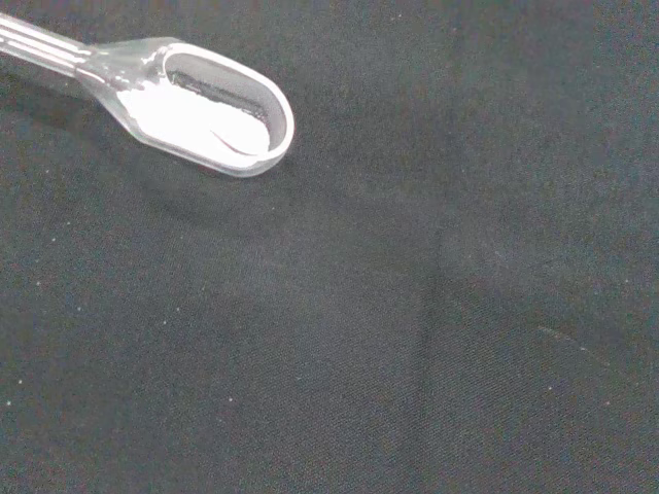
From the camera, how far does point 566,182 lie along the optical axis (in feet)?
0.821

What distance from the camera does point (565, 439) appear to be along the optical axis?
0.203m

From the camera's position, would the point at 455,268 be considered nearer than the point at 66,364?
No

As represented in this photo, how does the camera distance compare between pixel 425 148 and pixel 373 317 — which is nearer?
pixel 373 317

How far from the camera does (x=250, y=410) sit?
0.604ft

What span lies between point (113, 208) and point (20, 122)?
43 mm

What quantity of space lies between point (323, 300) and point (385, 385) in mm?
33

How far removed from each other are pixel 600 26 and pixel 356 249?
6.97 inches

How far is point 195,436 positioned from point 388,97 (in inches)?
5.77

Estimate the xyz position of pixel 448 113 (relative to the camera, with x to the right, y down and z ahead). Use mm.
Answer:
(46, -54, 252)

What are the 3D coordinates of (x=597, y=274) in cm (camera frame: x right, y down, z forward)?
(9.8, 1.0, 23.4)

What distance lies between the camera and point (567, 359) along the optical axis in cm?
21.6

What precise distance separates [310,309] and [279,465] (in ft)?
0.159

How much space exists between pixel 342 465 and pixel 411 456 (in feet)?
0.071

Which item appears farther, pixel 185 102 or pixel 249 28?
pixel 249 28

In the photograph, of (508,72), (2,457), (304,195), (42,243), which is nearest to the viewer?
(2,457)

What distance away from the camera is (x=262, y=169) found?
0.213m

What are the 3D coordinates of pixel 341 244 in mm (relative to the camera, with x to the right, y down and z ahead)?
(3, -1, 215)

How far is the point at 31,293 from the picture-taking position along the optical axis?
0.605ft

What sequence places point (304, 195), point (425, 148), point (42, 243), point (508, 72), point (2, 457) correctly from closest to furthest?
point (2, 457) → point (42, 243) → point (304, 195) → point (425, 148) → point (508, 72)

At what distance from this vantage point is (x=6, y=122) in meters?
0.206

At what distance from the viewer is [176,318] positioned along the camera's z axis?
0.191 m

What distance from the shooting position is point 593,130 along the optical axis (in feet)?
0.873
